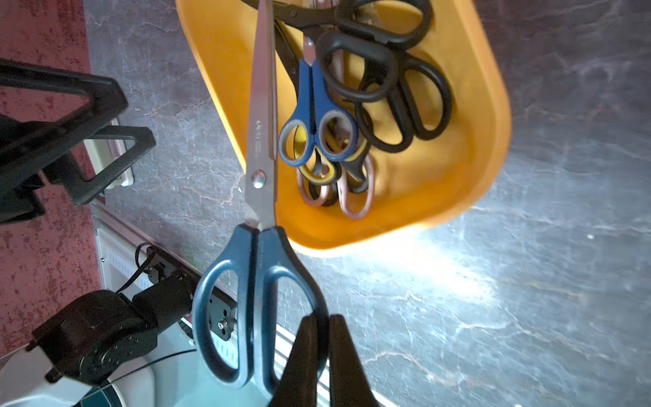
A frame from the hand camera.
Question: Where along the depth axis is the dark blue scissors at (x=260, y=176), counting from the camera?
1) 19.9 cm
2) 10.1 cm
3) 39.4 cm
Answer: 2

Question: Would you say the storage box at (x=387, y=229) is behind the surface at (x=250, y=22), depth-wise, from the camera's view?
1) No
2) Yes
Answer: 1

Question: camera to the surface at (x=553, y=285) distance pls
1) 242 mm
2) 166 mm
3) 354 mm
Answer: 2

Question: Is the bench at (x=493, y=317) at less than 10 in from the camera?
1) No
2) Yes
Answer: 2

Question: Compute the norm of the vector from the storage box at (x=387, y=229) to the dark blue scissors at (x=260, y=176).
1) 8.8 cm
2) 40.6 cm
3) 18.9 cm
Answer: 1

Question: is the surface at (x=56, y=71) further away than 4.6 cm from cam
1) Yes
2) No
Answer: 1

